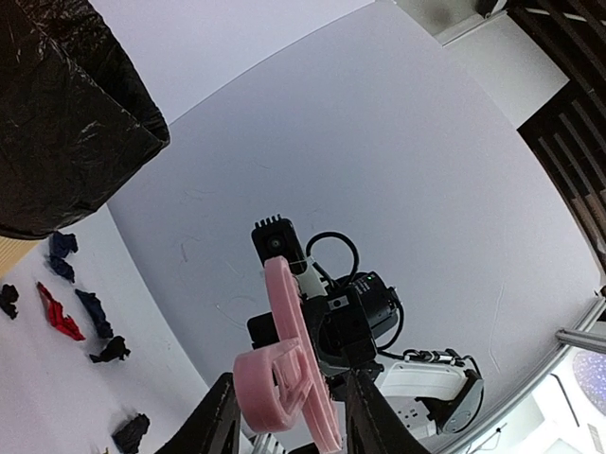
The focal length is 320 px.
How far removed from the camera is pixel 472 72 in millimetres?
1255

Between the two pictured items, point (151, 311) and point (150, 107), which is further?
point (151, 311)

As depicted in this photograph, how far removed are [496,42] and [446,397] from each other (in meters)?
1.69

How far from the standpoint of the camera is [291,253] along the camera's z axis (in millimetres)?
269

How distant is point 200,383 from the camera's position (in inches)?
23.45

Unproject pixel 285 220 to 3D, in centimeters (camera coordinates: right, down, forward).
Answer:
(-0.7, -0.1, 26.8)

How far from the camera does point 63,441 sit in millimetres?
236

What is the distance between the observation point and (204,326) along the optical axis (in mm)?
673

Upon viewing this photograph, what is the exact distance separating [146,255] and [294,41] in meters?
0.66

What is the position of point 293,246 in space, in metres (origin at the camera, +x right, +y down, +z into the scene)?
(-0.001, 0.020, 0.269)

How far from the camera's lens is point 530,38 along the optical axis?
125.6 cm

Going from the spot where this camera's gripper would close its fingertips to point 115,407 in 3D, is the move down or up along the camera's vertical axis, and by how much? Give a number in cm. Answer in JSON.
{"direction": "down", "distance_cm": 20.5}

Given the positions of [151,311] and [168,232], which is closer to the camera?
[151,311]

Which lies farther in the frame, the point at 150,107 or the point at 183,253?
the point at 183,253

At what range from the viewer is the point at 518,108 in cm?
121.7

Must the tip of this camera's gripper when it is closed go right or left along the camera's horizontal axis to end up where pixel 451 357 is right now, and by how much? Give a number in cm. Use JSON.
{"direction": "right", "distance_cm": 24.5}

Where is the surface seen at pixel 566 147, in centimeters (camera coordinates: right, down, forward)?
(175.5, -48.2, 152.2)

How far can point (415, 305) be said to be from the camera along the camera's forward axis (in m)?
0.65

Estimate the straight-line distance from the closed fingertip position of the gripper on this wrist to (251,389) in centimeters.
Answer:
1.8

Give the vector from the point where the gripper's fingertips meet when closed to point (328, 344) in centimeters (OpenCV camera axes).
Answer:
(2.7, 4.4, 14.7)

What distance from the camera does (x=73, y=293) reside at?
16.56 inches

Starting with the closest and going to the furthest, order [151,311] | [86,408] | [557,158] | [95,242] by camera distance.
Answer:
[86,408], [95,242], [151,311], [557,158]

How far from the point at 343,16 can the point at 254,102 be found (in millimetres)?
364

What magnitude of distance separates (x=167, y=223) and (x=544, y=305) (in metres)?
0.95

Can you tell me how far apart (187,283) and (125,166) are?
1.679 feet

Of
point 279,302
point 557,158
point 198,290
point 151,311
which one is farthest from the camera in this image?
point 557,158
